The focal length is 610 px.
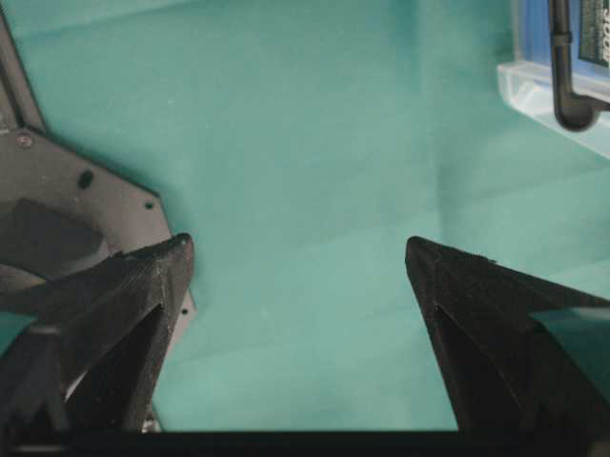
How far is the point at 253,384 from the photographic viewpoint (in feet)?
1.53

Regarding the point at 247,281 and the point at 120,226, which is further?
the point at 247,281

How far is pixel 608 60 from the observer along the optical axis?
0.29 metres

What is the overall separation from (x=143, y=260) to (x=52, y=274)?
0.796 ft

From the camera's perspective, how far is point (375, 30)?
37.3 centimetres

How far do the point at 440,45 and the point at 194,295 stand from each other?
235 mm

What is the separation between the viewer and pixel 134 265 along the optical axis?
13.2 cm

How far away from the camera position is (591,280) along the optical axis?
47.4cm

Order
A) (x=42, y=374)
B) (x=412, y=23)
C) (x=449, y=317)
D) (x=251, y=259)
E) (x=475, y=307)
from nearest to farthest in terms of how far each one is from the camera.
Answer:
(x=42, y=374) < (x=475, y=307) < (x=449, y=317) < (x=412, y=23) < (x=251, y=259)

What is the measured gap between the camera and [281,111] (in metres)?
0.38

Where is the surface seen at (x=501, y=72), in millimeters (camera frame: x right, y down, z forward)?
(132, -97, 387)

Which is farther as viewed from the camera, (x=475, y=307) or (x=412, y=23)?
(x=412, y=23)

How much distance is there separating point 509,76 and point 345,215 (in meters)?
0.14

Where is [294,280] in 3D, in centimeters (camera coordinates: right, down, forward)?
(0.0, 4.0, 43.4)

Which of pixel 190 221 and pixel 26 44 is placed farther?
pixel 190 221

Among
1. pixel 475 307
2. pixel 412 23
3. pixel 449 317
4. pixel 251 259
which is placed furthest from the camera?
pixel 251 259

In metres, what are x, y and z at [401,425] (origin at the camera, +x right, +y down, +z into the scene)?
(0.089, 0.167, 0.503)

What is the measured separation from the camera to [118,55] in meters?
0.36

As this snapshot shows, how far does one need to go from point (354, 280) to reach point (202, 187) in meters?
0.13

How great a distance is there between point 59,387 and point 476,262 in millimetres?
87

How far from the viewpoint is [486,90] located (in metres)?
0.40

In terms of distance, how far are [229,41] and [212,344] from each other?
21.6 cm

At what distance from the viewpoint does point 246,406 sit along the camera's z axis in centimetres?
47.3
